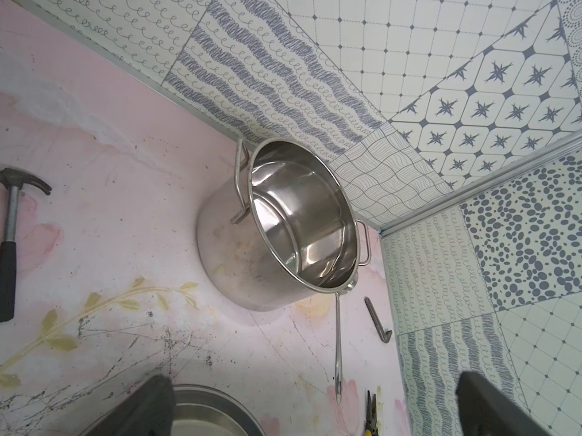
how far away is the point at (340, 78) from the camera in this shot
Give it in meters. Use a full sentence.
Judging by eye, the point at (340, 78) is 0.61 metres from the camera.
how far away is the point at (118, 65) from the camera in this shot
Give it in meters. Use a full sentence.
Judging by eye, the point at (118, 65) is 0.58 metres from the camera.
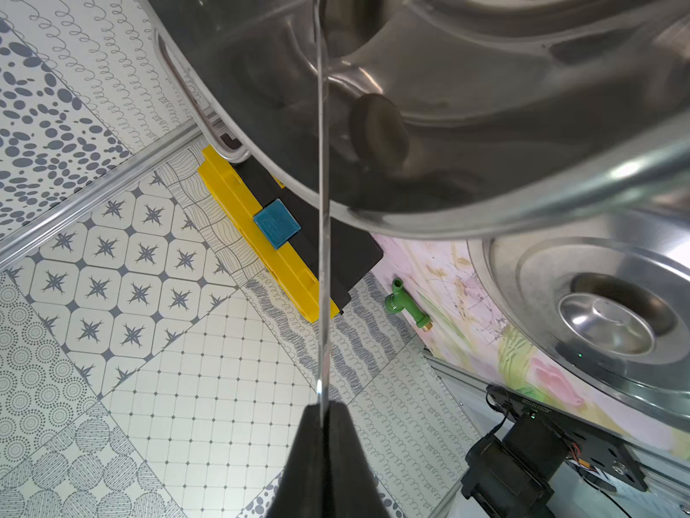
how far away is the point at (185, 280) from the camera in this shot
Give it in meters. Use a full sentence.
Judging by eye, the point at (185, 280) is 0.62 metres from the camera.
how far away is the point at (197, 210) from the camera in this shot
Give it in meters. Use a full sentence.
Judging by eye, the point at (197, 210) is 0.64 metres from the camera.
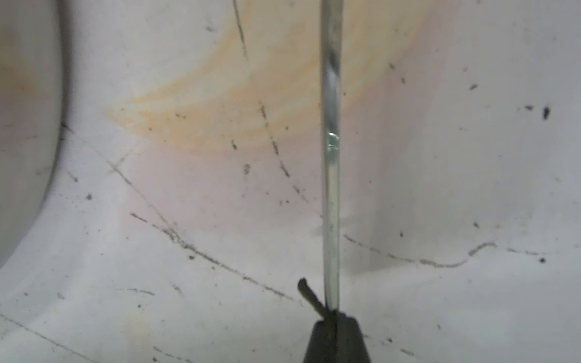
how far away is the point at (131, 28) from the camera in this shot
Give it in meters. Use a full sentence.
Judging by eye, the point at (131, 28) is 0.11 metres from the camera.
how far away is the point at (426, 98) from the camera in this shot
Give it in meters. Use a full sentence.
Judging by eye, the point at (426, 98) is 0.09 metres from the camera.
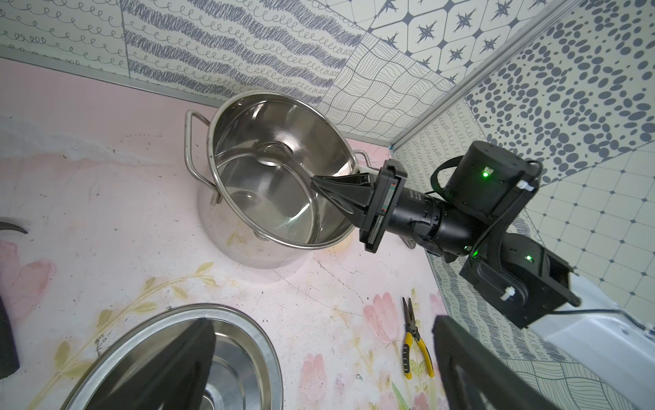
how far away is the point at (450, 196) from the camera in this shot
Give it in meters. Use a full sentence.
Judging by eye, the point at (450, 196) is 0.26 metres from the camera.
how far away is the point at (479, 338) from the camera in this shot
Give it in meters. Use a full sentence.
Judging by eye, the point at (479, 338) is 0.66 metres from the camera.
